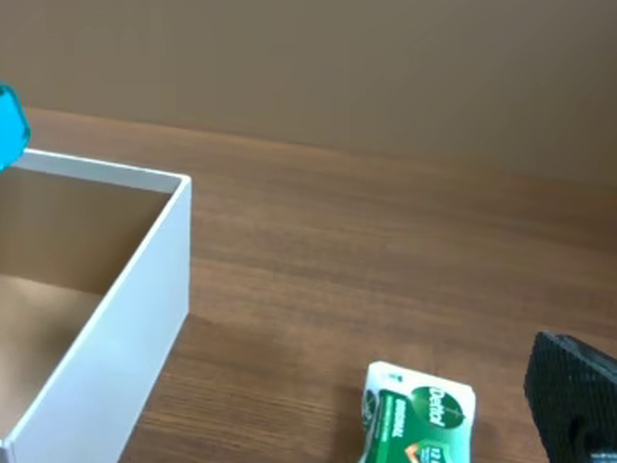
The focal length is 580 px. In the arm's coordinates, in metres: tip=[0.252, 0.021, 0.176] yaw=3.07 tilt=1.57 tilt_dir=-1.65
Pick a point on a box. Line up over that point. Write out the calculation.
Box: at (78, 290)
Going straight down, the gripper lands: below the image
Offset right in the image ~ -0.112 m
Offset up in the image ~ 0.239 m
Image right, in the arm's axes = (cos(yaw), sin(yaw)) = (cos(3.07), sin(3.07)) = (-0.997, 0.072)
Image up, in the arm's axes = (-sin(yaw), cos(yaw)) = (-0.072, -0.997)
Move = offset right * image right + offset up * image up = -0.112 * (-0.997, 0.072) + 0.239 * (-0.072, -0.997) = (0.094, -0.246) m
Target = tip + move = (0.252, 0.021) + (0.094, -0.246) = (0.346, -0.225) m
Distance to move = sqrt(0.094**2 + (-0.246)**2) = 0.263 m
Lined up to begin with (within 0.02 m)? 0.263 >= 0.02, so no
